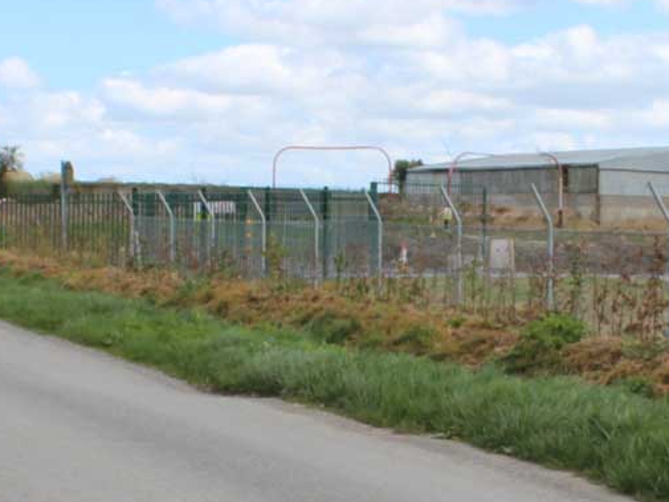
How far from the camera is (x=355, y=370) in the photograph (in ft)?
50.0

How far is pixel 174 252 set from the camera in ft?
98.9

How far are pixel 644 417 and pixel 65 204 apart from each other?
27648 millimetres

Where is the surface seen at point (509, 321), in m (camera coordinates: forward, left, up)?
(17.62, -1.82, -0.74)

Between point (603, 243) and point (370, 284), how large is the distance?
14.7 m

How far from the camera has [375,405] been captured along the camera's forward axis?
1396 cm

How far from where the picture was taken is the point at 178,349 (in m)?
18.3

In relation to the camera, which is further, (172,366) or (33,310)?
(33,310)

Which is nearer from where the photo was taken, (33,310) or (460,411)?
(460,411)

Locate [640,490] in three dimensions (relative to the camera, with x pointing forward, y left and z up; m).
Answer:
(10.41, -1.89, -1.48)

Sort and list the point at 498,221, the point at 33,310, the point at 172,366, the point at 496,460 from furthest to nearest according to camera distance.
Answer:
the point at 498,221 > the point at 33,310 > the point at 172,366 > the point at 496,460

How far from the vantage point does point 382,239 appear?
928 inches

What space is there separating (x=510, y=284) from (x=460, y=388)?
21.9ft

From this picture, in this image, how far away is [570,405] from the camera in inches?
485

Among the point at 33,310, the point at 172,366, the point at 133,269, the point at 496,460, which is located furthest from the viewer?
the point at 133,269

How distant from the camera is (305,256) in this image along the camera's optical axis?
27641mm

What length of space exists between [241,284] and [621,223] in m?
31.3

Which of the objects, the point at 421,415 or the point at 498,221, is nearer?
the point at 421,415

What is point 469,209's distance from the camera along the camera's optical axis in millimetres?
42608

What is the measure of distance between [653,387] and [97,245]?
74.0 feet

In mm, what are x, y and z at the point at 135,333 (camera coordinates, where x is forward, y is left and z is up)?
(20292, 2370, -988)

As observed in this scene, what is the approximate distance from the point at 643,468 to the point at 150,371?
8.28m

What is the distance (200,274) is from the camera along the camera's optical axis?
26.8m
